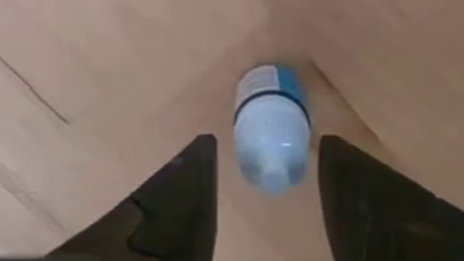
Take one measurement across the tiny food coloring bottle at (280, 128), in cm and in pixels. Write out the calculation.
Actual span ≈ 1.7 cm
Endpoints: (234, 128), (311, 128)
Apparent span = 311 - 234 = 77 px
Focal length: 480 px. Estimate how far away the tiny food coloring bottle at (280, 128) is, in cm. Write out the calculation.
Depth = focal length · actual span / apparent span = 480 · 1.7 / 77 = 10.6 cm
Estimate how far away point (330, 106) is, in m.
0.137
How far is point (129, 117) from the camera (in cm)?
14.0
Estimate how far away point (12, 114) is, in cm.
14.2
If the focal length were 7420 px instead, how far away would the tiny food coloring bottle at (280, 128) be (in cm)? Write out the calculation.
Depth = focal length · actual span / apparent span = 7420 · 1.7 / 77 = 163.8 cm
